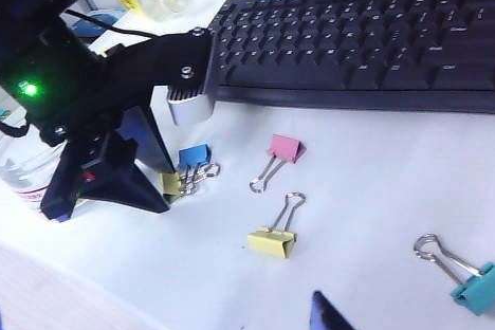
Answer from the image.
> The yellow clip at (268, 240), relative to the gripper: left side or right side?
right
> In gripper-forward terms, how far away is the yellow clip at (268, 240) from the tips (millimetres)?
145 millimetres
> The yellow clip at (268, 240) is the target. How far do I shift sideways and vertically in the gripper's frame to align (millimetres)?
right: 45 millimetres; down: 135 millimetres
